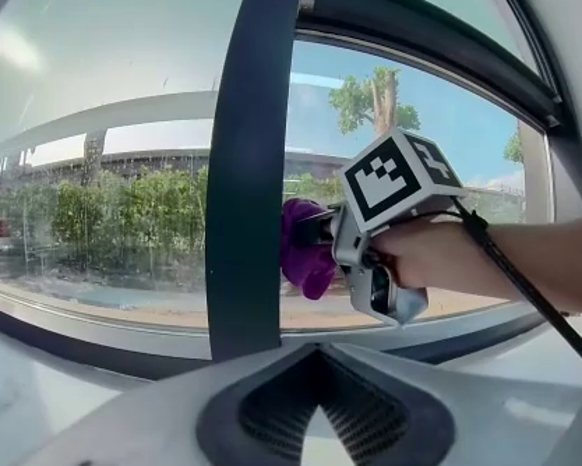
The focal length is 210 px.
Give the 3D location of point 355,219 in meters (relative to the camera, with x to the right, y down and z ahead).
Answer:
(0.055, -0.012, 0.176)

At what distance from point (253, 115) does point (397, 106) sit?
0.363 meters

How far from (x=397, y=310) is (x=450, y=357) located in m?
0.241

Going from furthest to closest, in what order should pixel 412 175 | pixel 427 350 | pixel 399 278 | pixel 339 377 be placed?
pixel 427 350
pixel 399 278
pixel 412 175
pixel 339 377

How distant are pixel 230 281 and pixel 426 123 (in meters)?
0.517

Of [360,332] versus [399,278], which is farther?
[360,332]

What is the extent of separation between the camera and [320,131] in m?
0.377

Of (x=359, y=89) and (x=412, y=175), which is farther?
(x=359, y=89)

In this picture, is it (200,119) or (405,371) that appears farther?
(200,119)

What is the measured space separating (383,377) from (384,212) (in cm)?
11.5

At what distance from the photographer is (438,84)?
1.257ft

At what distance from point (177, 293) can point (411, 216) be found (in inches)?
14.19

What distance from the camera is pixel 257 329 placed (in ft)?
0.671

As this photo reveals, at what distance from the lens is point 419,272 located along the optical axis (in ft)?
0.524

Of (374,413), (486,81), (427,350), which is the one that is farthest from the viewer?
(486,81)

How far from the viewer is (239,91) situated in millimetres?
199

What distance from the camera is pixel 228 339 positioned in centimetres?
20.3

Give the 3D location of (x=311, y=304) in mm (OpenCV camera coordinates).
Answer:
(35, 126, 355)

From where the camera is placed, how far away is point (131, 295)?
0.328 metres

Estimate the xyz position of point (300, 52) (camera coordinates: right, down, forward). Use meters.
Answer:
(0.010, -0.361, 0.350)

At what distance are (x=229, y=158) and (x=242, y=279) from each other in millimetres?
119

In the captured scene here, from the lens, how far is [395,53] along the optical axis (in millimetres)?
347

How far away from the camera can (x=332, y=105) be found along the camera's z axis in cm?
37.4
